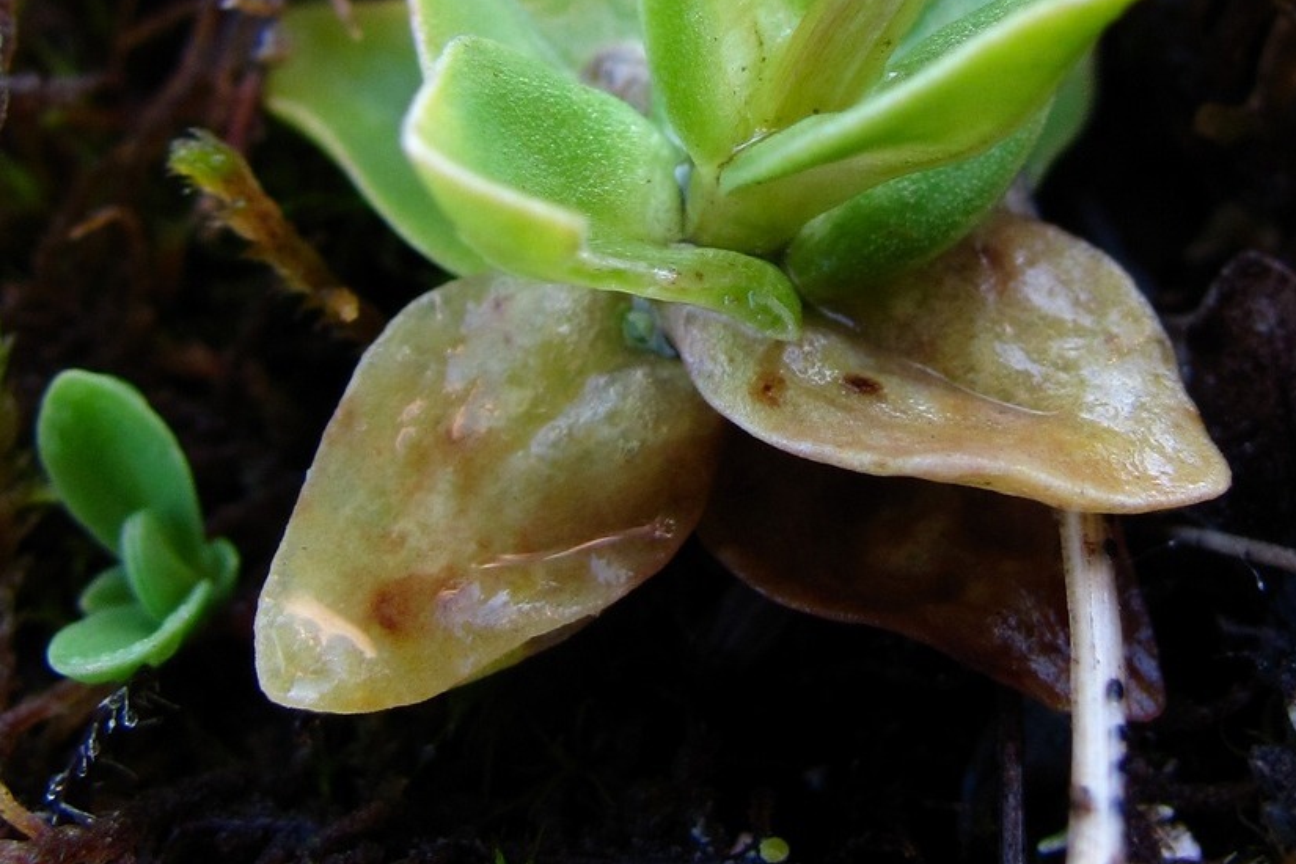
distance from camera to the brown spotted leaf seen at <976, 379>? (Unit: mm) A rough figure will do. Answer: 50
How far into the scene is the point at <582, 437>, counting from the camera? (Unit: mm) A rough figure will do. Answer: 51
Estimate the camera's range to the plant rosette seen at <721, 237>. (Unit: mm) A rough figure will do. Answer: 51
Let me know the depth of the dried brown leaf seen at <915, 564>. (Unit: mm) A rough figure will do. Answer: 51
